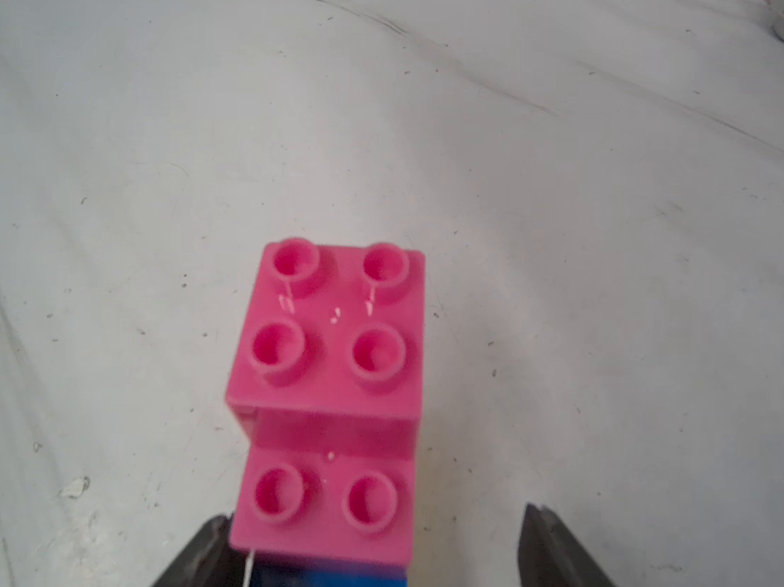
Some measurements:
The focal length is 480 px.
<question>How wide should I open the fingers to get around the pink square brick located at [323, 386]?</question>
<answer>Edge to edge, the pink square brick located at [323, 386] spans 3.0 cm.</answer>
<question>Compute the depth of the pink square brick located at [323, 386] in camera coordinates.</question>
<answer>Seen from the camera, the pink square brick located at [323, 386] lies at a depth of 7.7 cm.</answer>
